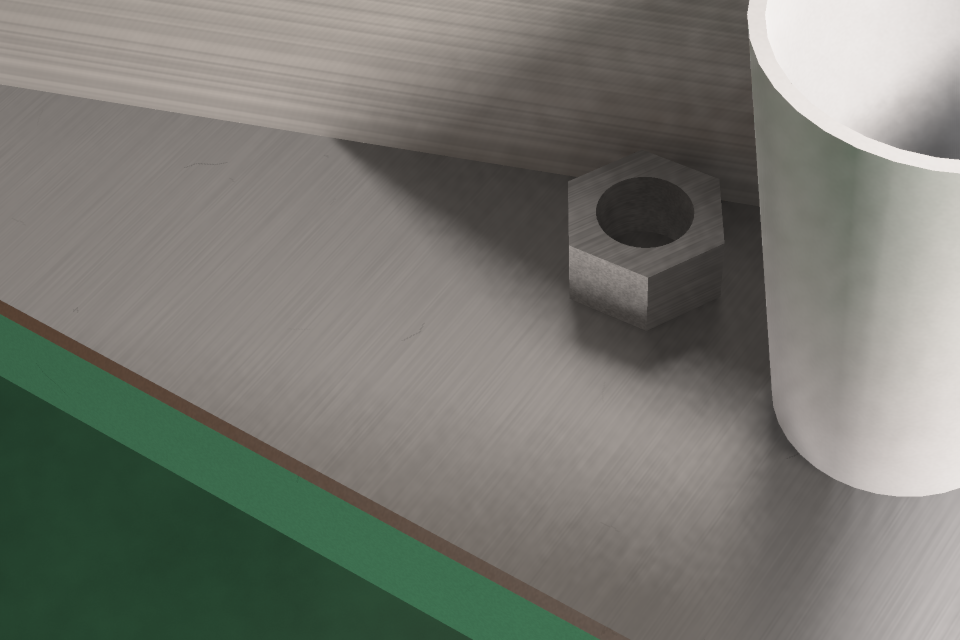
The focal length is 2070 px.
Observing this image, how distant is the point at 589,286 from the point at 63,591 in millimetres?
791

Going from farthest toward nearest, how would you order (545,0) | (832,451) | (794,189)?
(545,0)
(832,451)
(794,189)

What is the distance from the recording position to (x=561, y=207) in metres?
0.459

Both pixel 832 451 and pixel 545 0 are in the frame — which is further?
pixel 545 0

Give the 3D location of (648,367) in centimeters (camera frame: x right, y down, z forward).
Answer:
(3.5, 1.0, 42.8)

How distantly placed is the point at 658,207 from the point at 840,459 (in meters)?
0.075

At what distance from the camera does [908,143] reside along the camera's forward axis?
15.88 inches

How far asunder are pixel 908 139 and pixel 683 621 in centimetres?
10.3

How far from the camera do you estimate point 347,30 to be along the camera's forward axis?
449 millimetres

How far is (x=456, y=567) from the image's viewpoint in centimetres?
40.3

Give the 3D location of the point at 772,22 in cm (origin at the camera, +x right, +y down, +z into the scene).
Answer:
(5.1, -5.1, 35.8)

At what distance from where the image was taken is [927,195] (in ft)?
1.077

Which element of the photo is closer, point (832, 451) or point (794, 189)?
point (794, 189)

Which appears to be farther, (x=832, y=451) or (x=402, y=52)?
(x=402, y=52)

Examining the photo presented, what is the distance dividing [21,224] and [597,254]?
132 millimetres

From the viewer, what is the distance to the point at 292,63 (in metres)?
0.462

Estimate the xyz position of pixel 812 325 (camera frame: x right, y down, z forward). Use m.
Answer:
(0.060, 0.001, 0.374)

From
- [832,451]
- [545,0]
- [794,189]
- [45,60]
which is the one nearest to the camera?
[794,189]

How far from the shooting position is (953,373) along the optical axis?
0.368 meters

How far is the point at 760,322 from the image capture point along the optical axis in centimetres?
43.5

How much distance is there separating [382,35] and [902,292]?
14.6cm

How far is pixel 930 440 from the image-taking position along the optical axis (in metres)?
0.387

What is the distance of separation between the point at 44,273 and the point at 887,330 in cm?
19.0
